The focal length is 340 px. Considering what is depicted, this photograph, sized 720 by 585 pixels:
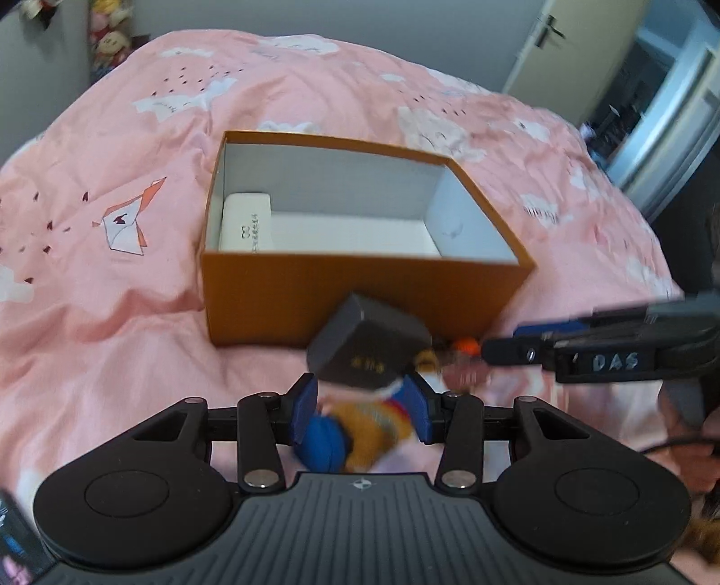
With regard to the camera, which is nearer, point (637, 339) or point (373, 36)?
point (637, 339)

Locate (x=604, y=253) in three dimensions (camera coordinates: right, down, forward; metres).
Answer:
(0.343, -0.066, 0.382)

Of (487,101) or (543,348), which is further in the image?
(487,101)

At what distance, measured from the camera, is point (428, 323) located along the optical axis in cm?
32.1

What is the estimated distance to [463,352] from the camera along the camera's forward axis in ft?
1.130

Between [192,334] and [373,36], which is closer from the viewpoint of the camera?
[192,334]

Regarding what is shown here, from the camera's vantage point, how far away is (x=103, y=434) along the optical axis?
125 mm

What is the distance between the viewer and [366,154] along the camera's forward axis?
39.4 cm

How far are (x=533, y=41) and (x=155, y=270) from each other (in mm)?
2302

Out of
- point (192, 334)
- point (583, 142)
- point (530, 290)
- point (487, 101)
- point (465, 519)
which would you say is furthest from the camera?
point (583, 142)

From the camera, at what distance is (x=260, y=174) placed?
0.381 metres

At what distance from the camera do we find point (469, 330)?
1.166ft

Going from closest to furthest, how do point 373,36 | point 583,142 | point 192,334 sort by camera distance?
point 192,334 < point 583,142 < point 373,36

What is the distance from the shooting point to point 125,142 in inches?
14.70

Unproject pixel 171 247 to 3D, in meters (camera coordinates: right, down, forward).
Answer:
(-0.196, -0.054, 0.304)

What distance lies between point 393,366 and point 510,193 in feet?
1.566

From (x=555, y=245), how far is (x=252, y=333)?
392mm

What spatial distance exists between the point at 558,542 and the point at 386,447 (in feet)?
0.491

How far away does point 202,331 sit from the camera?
267 mm

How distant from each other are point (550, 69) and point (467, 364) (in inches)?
91.28

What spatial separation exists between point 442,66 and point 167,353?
7.174 ft

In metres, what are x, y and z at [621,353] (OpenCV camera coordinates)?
(0.117, 0.024, 0.117)

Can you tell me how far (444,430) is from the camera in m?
0.098
